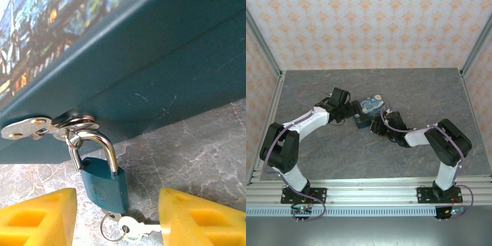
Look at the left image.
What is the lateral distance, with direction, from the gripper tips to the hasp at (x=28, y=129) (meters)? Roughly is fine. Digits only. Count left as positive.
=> +0.03
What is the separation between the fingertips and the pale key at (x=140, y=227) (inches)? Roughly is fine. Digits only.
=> 1
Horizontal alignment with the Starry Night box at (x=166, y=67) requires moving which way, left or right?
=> right
